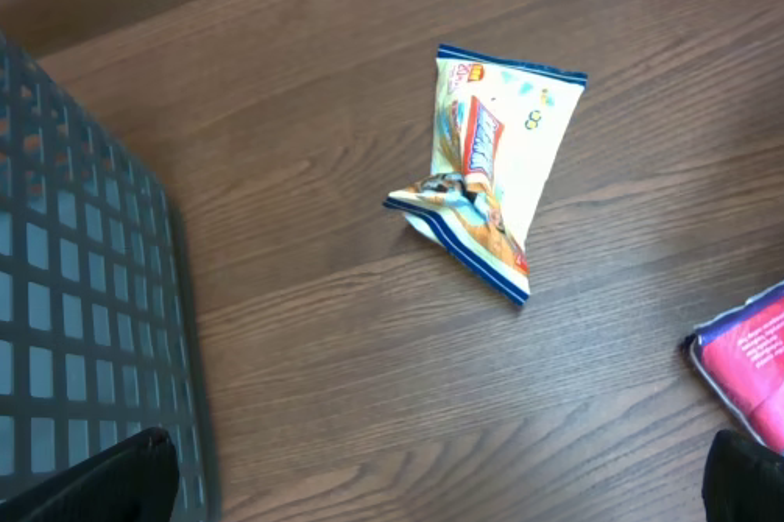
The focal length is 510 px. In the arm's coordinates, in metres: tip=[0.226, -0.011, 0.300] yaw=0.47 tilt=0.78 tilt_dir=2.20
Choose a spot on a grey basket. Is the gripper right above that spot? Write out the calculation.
Grey basket: at (67, 368)
Going straight down, the gripper lands at: (491, 444)
Error right in the image ≈ -0.221 m
Error up in the image ≈ 0.038 m
Image right, in the arm's axes = (cos(yaw), sin(yaw)) = (cos(0.47), sin(0.47)) = (0.892, 0.453)
Image up, in the arm's axes = (-sin(yaw), cos(yaw)) = (-0.453, 0.892)
Move = error right * image right + error up * image up = -0.221 * (0.892, 0.453) + 0.038 * (-0.453, 0.892) = (-0.214, -0.066) m
Target = tip + move = (0.226, -0.011) + (-0.214, -0.066) = (0.012, -0.077) m
Distance to move = sqrt((-0.214)^2 + (-0.066)^2) = 0.224 m
Lined up (within 0.02 m)? 0.224 >= 0.02, so no
